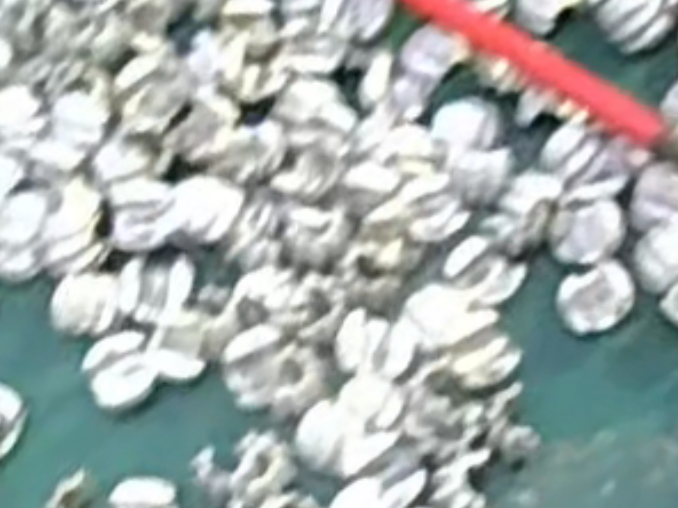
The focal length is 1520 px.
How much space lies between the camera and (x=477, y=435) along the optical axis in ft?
1.105

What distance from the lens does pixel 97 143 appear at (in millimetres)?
382

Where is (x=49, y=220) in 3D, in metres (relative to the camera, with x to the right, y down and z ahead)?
(-0.069, -0.008, 0.372)

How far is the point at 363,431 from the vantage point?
34.1 centimetres

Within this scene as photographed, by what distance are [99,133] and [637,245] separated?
5.34 inches

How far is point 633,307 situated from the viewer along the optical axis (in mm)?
354

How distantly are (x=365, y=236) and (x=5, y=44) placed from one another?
0.111 m

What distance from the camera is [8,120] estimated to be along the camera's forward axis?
38.7cm

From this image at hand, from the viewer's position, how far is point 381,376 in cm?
35.2

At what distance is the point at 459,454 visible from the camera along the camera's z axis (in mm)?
336

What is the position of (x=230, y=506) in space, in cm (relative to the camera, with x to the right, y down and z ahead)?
(-2.3, 5.5, 33.5)

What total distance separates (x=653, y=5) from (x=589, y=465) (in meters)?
0.121

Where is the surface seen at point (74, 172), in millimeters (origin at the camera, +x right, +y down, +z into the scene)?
(-65, -20, 379)

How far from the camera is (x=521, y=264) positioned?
1.185 ft

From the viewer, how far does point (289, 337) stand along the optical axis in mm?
353
